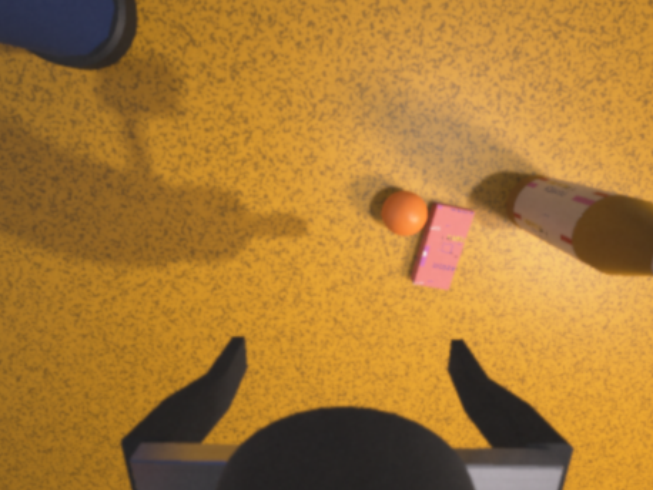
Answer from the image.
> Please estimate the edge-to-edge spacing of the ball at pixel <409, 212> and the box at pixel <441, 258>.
1.1 centimeters
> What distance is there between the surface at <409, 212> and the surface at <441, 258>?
7.1 centimeters
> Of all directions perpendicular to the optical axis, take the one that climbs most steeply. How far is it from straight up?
70°
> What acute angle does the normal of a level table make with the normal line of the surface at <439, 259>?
0°
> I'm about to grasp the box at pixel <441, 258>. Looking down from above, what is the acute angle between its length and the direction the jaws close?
78°
